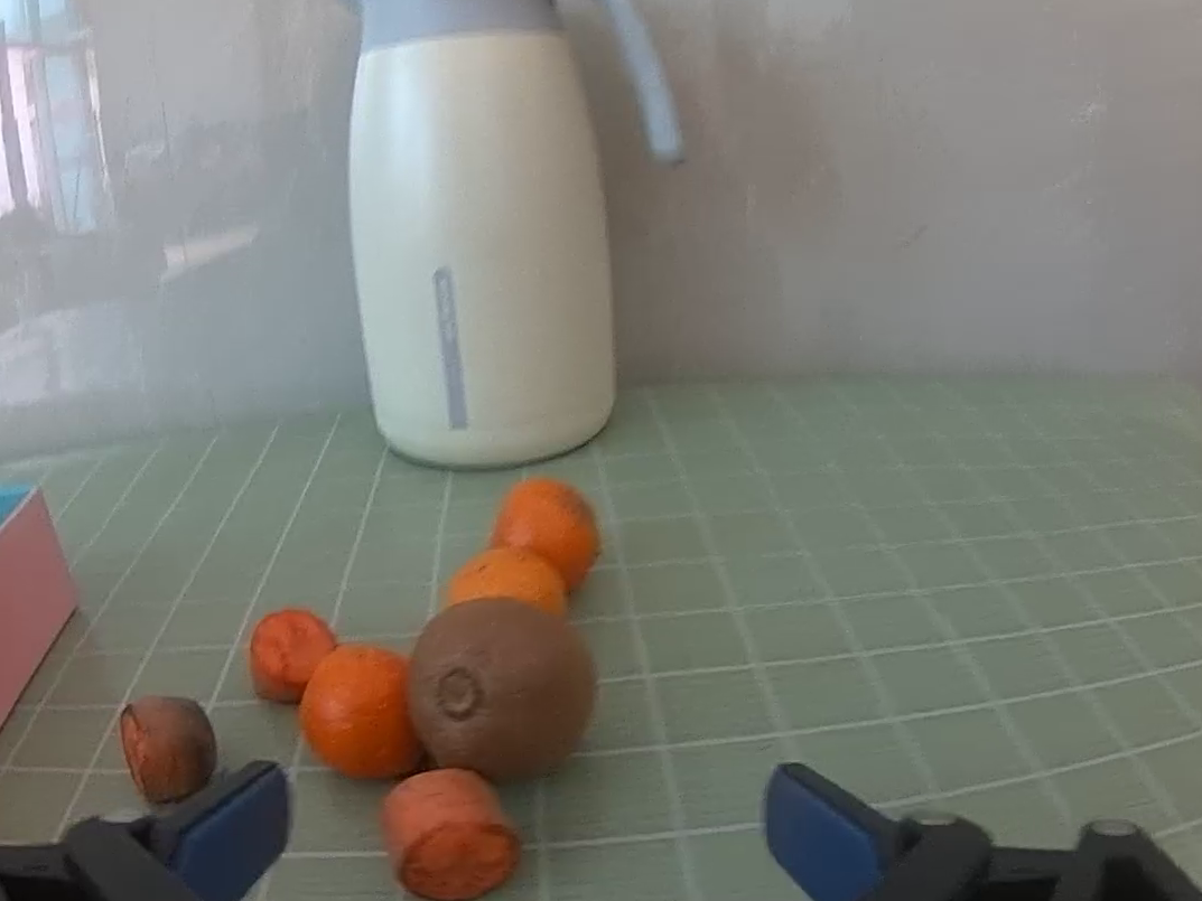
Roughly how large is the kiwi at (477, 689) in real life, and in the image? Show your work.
Physical span: about 4.7 cm
Endpoints: (408, 689), (595, 689)
Apparent span = 595 - 408 = 187 px
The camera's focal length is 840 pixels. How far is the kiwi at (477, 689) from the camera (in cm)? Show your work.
Depth = focal length * physical span / apparent span = 840 * 4.7 / 187 = 21.1 cm
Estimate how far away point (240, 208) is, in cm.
45.8
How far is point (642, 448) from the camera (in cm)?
41.2
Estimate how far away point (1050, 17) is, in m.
0.377
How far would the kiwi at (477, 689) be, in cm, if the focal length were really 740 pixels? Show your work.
Depth = focal length * physical span / apparent span = 740 * 4.7 / 187 = 18.6 cm
